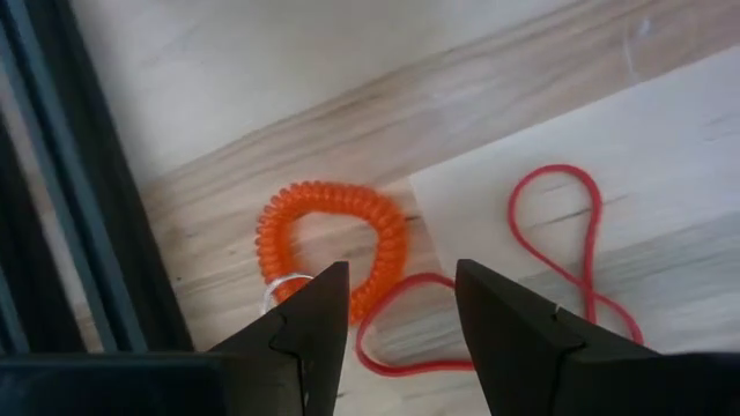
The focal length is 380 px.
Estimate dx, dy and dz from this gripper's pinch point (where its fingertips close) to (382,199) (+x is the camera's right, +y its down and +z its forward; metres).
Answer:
(-0.007, -0.023, 0.016)

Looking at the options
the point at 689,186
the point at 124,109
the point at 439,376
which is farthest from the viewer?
the point at 124,109

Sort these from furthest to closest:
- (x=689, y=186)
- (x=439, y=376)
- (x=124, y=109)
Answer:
(x=124, y=109), (x=439, y=376), (x=689, y=186)

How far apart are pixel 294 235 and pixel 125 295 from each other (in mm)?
65

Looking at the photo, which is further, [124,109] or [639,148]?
[124,109]

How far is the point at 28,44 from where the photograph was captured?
0.137 meters

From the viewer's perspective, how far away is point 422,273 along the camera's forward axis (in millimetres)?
126

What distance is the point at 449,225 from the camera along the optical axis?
0.123 meters

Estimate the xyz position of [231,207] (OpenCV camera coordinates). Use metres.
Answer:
(-0.053, -0.001, 0.141)

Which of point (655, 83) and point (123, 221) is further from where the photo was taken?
point (123, 221)

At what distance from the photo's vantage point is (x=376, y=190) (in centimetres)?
12.8

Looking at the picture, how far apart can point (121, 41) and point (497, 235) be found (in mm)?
162

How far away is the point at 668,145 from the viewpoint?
0.106m

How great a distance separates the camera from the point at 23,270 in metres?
0.146

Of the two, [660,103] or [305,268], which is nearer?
[660,103]

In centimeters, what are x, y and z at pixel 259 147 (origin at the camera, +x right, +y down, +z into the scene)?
(-4.1, -2.3, 13.7)

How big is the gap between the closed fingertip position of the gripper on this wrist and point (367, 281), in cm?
2.0

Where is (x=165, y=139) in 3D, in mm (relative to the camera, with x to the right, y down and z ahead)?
(-81, -28, 146)

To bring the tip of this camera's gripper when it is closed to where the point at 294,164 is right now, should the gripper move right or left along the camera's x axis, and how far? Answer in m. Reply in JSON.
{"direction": "left", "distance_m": 0.038}

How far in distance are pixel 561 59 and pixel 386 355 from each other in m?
0.111

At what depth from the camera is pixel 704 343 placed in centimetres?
10.8

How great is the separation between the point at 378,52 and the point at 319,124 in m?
0.031

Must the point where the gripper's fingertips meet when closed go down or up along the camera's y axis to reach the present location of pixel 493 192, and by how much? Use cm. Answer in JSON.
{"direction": "up", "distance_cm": 2.5}

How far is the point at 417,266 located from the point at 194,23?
0.401 feet

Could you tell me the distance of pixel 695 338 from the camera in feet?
0.354

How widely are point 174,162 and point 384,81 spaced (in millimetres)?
88

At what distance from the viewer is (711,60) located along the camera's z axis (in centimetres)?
10.3
